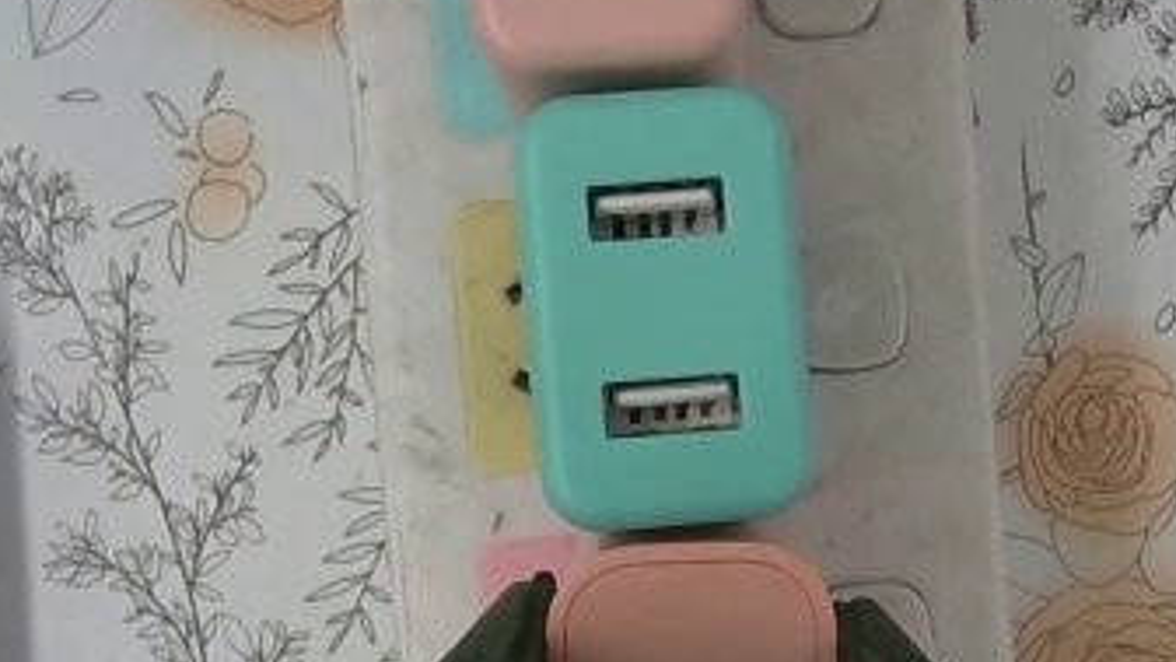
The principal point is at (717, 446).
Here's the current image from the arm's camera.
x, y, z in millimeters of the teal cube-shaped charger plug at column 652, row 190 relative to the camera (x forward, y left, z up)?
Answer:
(126, 6, 23)
